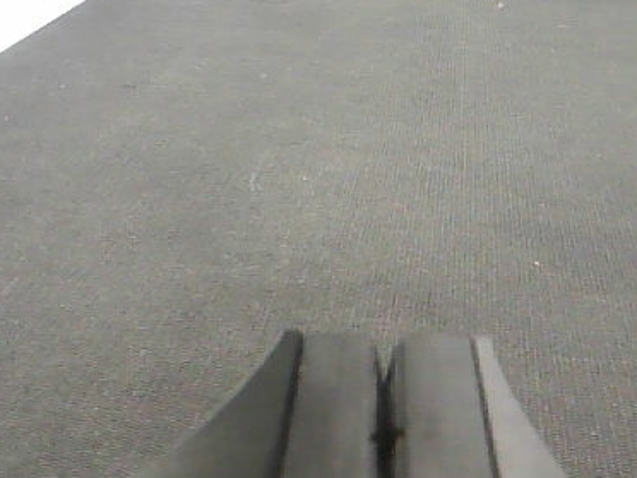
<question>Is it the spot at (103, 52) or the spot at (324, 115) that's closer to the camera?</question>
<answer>spot at (324, 115)</answer>
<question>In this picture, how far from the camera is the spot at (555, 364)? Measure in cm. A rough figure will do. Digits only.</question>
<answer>31</answer>
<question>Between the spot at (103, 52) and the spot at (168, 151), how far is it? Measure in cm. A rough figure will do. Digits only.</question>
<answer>19</answer>
